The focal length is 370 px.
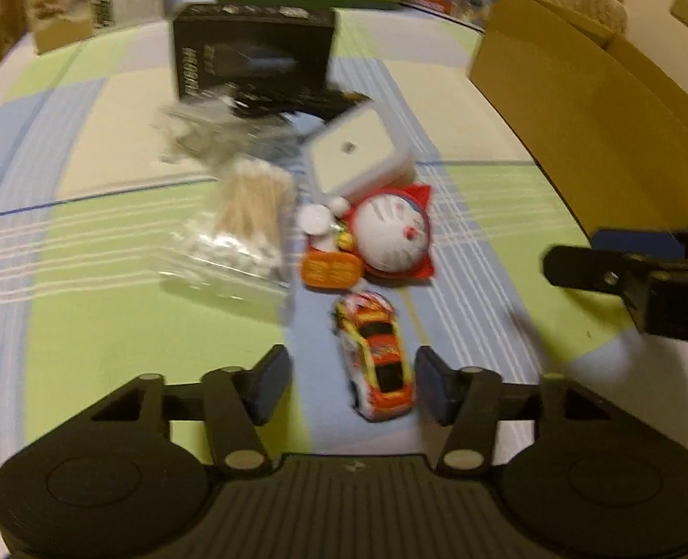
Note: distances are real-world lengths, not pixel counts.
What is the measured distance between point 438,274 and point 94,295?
0.202 meters

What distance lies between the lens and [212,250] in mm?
184

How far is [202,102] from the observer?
215 millimetres

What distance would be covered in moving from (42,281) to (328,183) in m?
0.187

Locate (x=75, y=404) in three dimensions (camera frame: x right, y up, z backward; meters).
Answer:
(-0.133, -0.064, -0.143)

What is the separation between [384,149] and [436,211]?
70 mm

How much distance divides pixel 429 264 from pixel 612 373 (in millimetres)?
154

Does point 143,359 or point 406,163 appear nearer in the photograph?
point 143,359

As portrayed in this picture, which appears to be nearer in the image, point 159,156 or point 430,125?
point 159,156

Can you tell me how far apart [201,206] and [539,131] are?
0.971 ft

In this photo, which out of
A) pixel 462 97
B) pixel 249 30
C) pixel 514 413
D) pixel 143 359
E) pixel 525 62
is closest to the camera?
pixel 514 413

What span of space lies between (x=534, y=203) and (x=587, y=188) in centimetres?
5.0

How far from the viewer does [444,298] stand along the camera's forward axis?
0.213 meters

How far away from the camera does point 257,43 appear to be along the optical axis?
0.760 feet

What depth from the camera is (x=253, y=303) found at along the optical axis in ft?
0.631

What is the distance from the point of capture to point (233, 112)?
0.708 ft

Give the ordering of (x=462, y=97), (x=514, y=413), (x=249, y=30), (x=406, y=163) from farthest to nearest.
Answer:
(x=462, y=97), (x=249, y=30), (x=406, y=163), (x=514, y=413)

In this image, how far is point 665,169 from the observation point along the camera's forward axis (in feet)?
0.577

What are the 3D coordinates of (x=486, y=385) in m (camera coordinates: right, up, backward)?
(0.037, -0.028, -0.090)

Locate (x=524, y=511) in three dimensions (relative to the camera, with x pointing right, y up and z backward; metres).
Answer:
(0.028, -0.037, -0.045)

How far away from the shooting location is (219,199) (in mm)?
201

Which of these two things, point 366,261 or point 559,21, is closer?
point 366,261

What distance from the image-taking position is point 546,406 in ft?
0.244
